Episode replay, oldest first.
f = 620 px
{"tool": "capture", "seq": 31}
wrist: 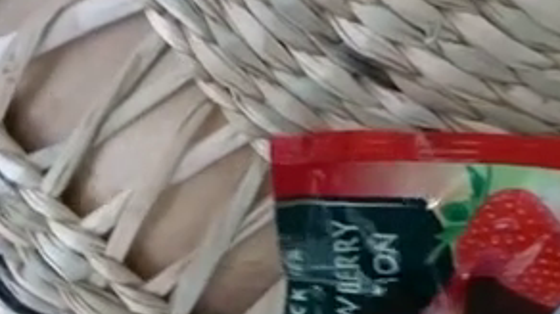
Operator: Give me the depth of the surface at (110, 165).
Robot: 109 millimetres
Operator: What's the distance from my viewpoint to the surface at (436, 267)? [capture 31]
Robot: 95 millimetres
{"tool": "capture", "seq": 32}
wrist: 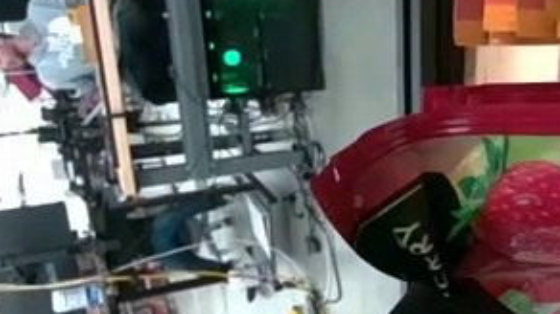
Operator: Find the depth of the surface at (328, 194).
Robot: 91 millimetres
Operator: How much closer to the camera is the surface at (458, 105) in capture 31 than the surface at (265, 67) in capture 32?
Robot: 2473 millimetres
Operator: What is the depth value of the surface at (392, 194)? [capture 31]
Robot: 94 millimetres
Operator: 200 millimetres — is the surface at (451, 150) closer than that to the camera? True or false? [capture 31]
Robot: true
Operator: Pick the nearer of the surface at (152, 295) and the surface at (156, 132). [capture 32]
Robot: the surface at (156, 132)
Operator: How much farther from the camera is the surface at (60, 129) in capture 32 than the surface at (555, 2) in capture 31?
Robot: 2993 millimetres
